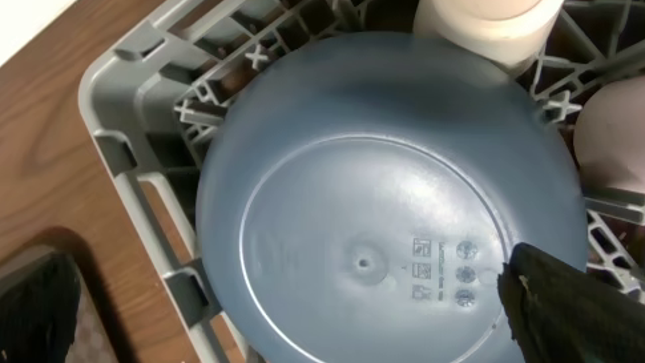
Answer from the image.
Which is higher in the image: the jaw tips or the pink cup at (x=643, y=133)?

the pink cup at (x=643, y=133)

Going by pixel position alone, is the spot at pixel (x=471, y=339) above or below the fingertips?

below

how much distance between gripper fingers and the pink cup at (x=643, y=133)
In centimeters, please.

about 17.7 cm

